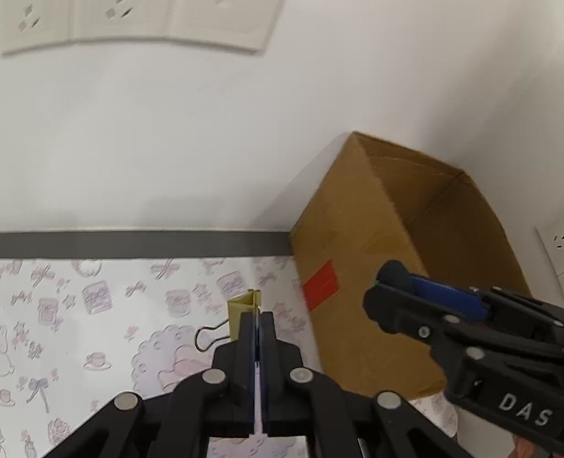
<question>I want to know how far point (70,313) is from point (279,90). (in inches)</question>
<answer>They're about 13.8in apart.</answer>
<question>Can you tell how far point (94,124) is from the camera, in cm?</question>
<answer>It's 21.7cm away.</answer>
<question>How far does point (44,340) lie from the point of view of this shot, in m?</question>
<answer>Depth: 0.232m.</answer>
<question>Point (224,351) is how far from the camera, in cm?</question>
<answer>Depth: 9.1cm.</answer>
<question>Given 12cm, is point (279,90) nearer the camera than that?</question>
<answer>No.</answer>
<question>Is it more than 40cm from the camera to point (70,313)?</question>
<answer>No.</answer>
